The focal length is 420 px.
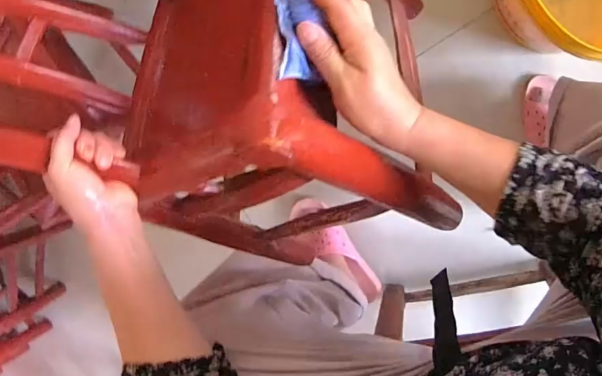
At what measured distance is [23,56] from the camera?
404 mm

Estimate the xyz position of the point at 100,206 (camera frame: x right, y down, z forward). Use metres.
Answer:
(-0.173, 0.021, 0.337)

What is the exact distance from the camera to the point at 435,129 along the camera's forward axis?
0.308 metres

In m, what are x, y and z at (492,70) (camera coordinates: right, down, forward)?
(0.357, -0.209, 0.700)

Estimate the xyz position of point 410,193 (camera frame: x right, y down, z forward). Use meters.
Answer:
(0.102, 0.006, 0.388)

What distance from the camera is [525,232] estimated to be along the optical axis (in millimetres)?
303

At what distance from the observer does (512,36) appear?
63.0 cm

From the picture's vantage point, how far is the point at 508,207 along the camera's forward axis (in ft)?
0.991

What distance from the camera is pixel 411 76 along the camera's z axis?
1.626 feet

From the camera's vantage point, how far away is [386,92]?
0.298 m

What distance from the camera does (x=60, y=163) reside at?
32.6 cm

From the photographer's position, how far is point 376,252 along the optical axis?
2.674ft
